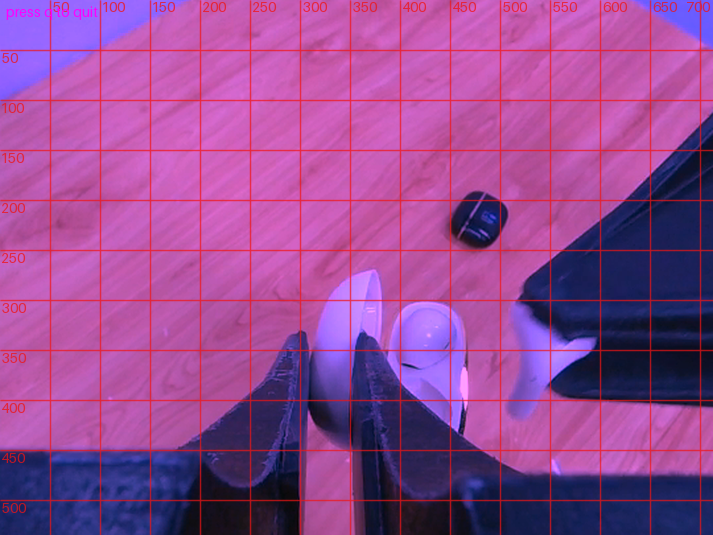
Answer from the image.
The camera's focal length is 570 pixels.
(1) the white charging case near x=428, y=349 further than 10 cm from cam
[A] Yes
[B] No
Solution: A
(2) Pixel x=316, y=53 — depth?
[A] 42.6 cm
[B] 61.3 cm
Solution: B
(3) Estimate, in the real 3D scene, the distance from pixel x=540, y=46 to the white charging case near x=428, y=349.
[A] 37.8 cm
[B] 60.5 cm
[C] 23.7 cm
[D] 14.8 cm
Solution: B
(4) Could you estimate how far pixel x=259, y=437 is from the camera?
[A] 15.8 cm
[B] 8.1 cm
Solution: B
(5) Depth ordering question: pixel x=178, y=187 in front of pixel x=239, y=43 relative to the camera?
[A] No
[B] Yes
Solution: B
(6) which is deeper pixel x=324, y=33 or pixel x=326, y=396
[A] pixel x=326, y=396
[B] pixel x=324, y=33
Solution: B
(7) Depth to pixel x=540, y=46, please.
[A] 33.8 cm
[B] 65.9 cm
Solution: B
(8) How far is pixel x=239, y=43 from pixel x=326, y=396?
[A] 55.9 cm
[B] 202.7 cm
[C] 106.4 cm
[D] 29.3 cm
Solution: A
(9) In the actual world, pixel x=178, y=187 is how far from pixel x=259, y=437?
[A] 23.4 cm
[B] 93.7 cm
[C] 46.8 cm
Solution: C
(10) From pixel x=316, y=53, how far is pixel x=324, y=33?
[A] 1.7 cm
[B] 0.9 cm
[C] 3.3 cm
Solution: C
